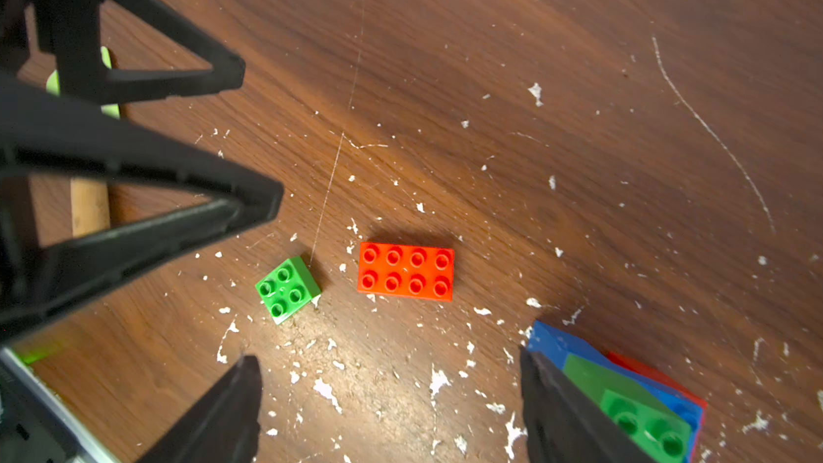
Guess the length of the long red brick @ 405,271. A rough figure will do.
Answer:
63 mm or so.
What's the 3D distance the small green brick @ 288,289 to the green toy brick @ 634,407? A rough figure will do.
Answer:
approx 194 mm
